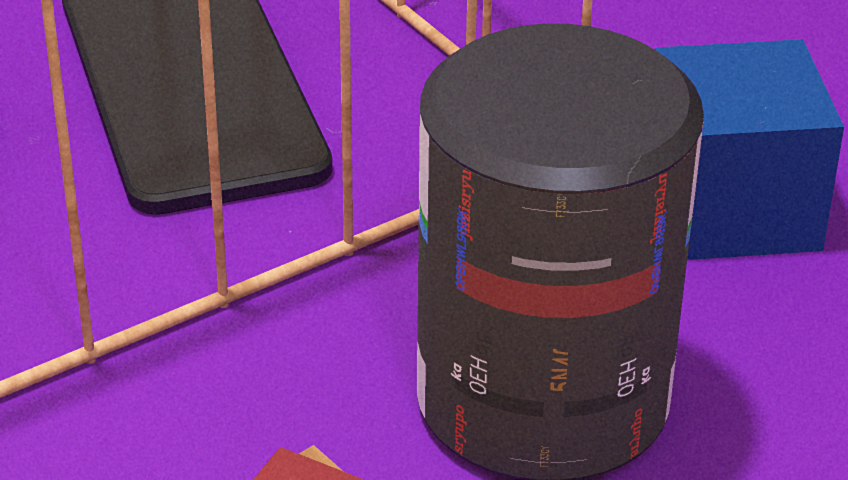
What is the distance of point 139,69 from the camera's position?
2.373 feet

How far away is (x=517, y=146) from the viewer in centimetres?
51.8

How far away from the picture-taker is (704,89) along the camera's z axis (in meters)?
0.646

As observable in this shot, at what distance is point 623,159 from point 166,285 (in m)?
0.188

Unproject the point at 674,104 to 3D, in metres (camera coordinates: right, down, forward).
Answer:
(0.065, -0.035, 0.533)

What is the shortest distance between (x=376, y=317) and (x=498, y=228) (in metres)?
0.119

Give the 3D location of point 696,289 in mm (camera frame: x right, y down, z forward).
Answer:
(85, 15, 646)

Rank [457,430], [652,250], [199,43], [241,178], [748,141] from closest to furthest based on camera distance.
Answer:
[652,250] < [457,430] < [748,141] < [241,178] < [199,43]

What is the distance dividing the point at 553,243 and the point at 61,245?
203 mm

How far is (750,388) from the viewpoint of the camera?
0.611m

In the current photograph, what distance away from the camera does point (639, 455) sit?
58.3cm

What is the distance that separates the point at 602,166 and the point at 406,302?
14.2 centimetres

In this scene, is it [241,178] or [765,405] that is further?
[241,178]

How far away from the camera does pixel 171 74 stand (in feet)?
2.366

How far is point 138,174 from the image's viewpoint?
67.6cm

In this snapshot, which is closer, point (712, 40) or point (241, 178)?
point (241, 178)

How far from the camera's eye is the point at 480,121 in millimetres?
526

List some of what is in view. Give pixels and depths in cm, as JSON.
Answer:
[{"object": "can", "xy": [553, 247], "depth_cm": 52.2}]
